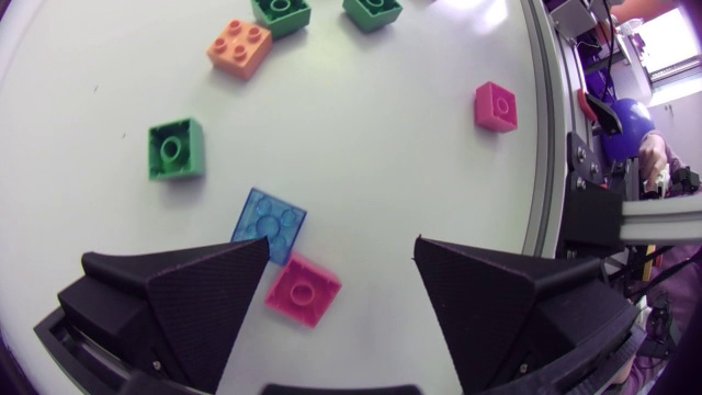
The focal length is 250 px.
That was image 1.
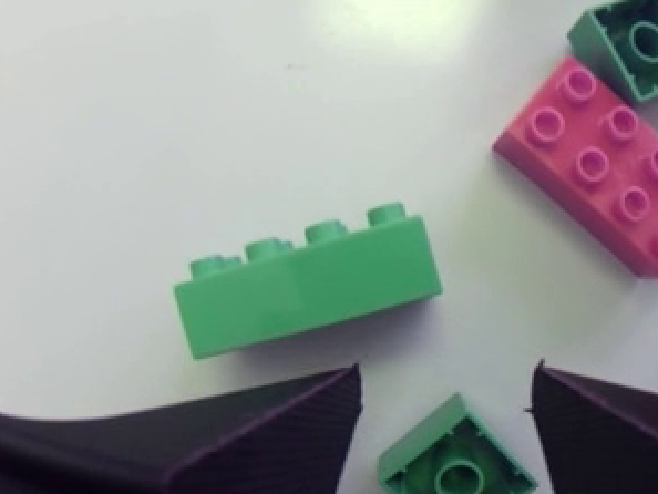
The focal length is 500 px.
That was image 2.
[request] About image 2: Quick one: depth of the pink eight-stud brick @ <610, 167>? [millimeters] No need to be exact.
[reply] Approximately 118 mm.
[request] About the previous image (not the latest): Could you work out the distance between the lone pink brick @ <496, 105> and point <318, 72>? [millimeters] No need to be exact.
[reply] Just about 135 mm.
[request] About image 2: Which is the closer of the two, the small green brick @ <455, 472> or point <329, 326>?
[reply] That's the small green brick @ <455, 472>.
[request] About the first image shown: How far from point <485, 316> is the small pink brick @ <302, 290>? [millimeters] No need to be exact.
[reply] About 95 mm.
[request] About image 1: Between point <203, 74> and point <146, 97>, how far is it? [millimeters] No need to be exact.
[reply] 49 mm
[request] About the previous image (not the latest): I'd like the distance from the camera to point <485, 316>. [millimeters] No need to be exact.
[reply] Depth: 54 mm.
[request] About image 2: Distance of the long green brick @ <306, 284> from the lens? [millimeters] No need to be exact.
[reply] Roughly 116 mm.
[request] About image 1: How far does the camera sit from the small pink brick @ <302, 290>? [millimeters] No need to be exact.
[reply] Somewhere near 123 mm.
